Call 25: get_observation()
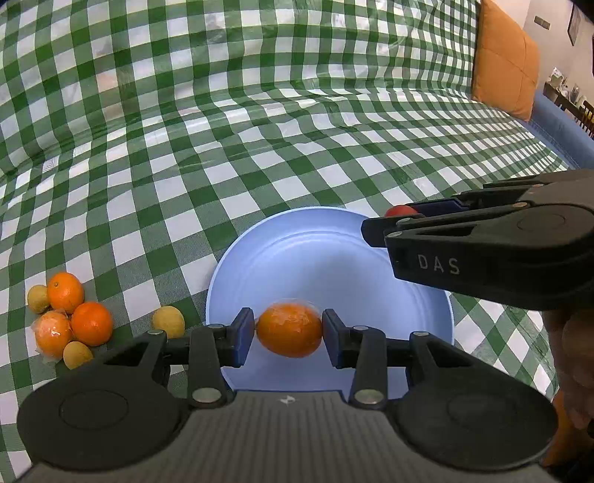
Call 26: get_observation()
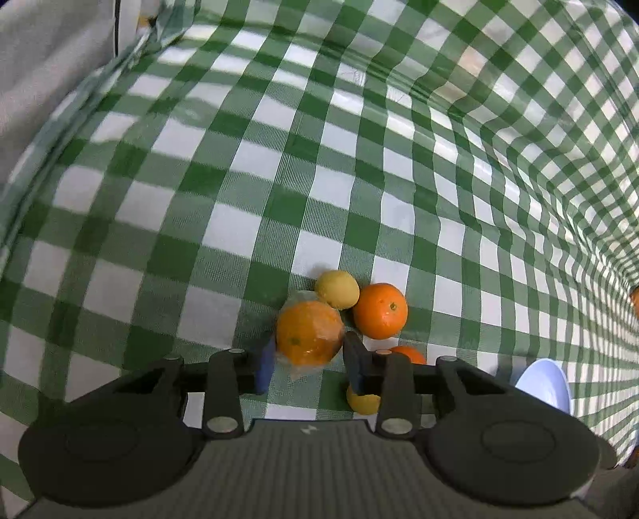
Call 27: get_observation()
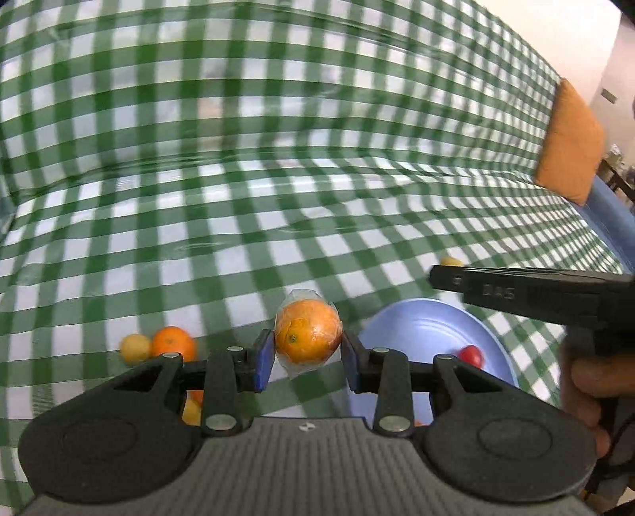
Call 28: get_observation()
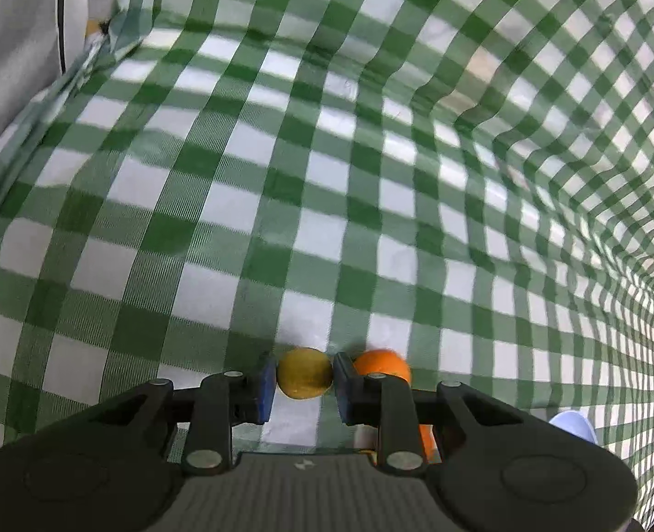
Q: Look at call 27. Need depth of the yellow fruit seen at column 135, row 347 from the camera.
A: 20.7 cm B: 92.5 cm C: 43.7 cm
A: A
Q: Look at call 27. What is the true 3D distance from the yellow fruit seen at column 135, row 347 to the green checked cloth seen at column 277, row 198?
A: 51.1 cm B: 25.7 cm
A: B
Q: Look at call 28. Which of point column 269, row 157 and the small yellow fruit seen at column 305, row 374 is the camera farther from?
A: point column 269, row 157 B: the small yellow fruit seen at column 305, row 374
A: A
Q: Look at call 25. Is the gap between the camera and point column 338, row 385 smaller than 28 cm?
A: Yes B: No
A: A
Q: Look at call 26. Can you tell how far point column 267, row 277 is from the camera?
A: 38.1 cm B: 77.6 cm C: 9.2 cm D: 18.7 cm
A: D
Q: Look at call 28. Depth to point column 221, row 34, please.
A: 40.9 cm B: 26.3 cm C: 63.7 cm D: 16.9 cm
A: B
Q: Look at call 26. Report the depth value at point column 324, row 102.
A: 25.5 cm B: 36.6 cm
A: A
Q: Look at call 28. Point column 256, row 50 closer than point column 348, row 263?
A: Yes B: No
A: B
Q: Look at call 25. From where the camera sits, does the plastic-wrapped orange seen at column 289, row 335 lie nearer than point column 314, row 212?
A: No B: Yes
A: B
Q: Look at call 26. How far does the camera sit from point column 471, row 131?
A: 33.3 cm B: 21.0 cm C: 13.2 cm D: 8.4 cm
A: A
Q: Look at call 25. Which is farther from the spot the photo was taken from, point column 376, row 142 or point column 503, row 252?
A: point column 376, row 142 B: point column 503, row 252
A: A
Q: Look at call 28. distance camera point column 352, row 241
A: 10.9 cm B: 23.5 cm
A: B
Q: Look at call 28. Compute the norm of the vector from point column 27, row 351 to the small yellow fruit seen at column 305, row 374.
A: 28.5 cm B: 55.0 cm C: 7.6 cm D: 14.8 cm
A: D
